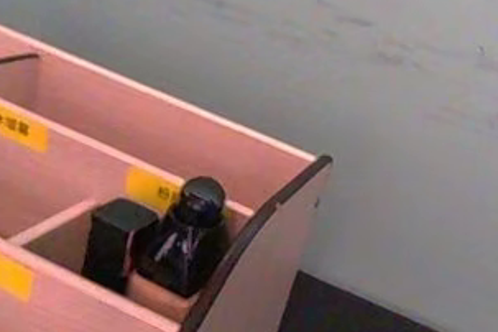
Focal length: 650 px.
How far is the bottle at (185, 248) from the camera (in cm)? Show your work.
Real size ≈ 4.2 cm
Edges: (161, 286), (223, 189)
Size in the image = √((223 − 161)² + (286 − 189)²) = 115 px
Distance from the camera = focal length × real size ÷ size in the image = 650 × 4.2 ÷ 115 = 23.7 cm
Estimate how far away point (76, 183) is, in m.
0.288
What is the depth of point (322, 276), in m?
0.480
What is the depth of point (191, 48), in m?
0.447
